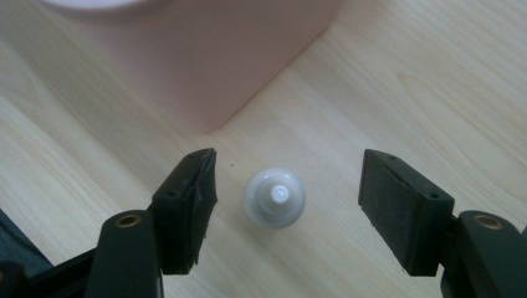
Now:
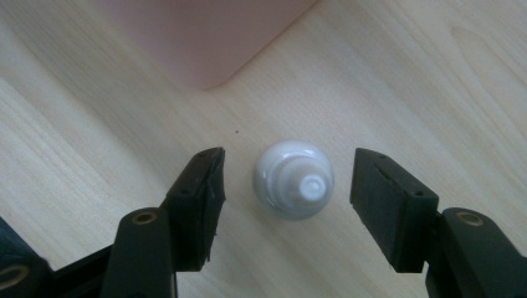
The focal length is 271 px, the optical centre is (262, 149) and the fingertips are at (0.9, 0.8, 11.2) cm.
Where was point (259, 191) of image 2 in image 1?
[249, 211]
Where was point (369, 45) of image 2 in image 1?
[335, 91]
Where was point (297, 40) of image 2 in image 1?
[277, 90]
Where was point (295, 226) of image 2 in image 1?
[283, 242]
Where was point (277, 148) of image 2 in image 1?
[262, 172]
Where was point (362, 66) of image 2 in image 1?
[330, 107]
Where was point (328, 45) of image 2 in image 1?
[302, 93]
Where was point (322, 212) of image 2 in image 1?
[305, 229]
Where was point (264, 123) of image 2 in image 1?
[253, 157]
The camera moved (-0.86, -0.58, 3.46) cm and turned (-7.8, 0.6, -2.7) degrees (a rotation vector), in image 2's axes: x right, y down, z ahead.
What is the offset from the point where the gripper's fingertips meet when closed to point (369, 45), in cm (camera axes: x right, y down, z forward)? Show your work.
Match in image 1: (335, 91)
Lens distortion: small
Without the rotation = (335, 91) rotated by (7.8, -0.6, 2.7) degrees = (338, 55)
Shift in x = 338 - 369 = -31 px
Pixels from centre = 338 - 262 = 76 px
Depth = (focal length × move right - pixels from centre × move ahead) / shift = (271 × (-0.86) - 76 × 3.46) / (-31) = (-233.06 - 262.96) / (-31) = -496.02 / (-31) = 16.0 cm
Right of the camera = (x - centre x) × depth / focal length = (369 - 262) × 16.0 / 271 = 6.3 cm
Down from the camera = (y - centre y) × depth / focal length = (45 - 149) × 16.0 / 271 = -6.1 cm
Offset = (right, down, depth) - fingertips = (6.3, -6.1, 16.0) - (0.9, 0.8, 11.2) = (5.4, -6.9, 4.8) cm
Is that point where the fingertips would close? no
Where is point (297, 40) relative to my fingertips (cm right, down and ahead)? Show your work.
Match in image 1: (277, 90)
Lens distortion: small
Without the rotation = (277, 90) rotated by (7.8, -0.6, 2.7) degrees = (278, 51)
Shift in x = 278 - 297 = -19 px
Pixels from centre = 278 - 262 = 16 px
Depth = (focal length × move right - pixels from centre × move ahead) / shift = (271 × (-0.86) - 16 × 3.46) / (-19) = (-233.06 - 55.36) / (-19) = -288.42 / (-19) = 15.2 cm
Right of the camera = (x - centre x) × depth / focal length = (297 - 262) × 15.2 / 271 = 2.0 cm
Down from the camera = (y - centre y) × depth / focal length = (40 - 149) × 15.2 / 271 = -6.1 cm
Offset = (right, down, depth) - fingertips = (2.0, -6.1, 15.2) - (0.9, 0.8, 11.2) = (1.1, -6.9, 4.0) cm
Is that point where the fingertips would close? no
